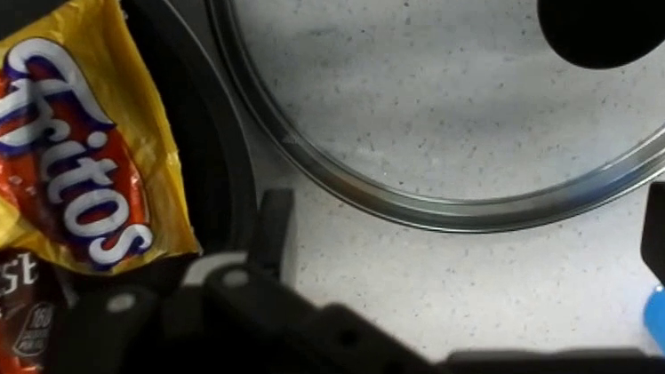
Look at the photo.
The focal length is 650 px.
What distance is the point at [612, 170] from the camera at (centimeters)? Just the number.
33.7
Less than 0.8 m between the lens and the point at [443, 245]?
yep
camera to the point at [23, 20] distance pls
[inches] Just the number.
9.4
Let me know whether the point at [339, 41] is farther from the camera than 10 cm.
yep
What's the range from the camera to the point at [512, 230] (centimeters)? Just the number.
33.2
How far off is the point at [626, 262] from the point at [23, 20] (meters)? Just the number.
0.335
